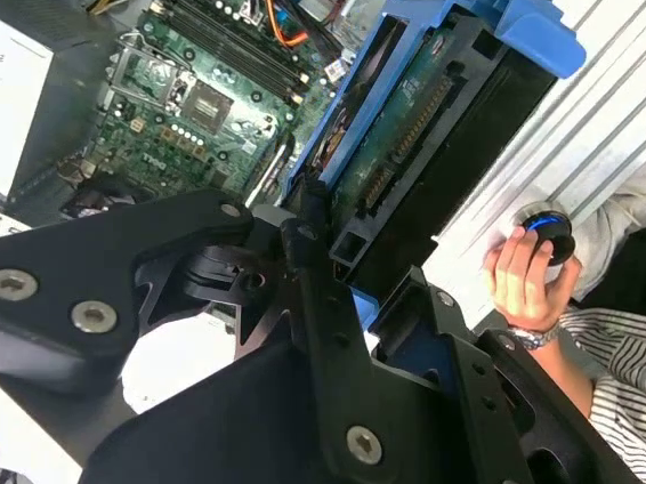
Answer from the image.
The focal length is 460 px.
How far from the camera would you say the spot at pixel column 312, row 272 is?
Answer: That's 9.7 cm.
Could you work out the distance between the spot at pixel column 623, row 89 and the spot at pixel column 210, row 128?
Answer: ~43.9 cm
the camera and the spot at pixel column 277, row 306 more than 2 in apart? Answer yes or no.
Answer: yes
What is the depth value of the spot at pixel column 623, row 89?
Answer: It's about 47.8 cm away.
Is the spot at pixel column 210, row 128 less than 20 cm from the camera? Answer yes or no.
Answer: no
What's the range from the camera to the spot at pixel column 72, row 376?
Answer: 6.2 cm, roughly.
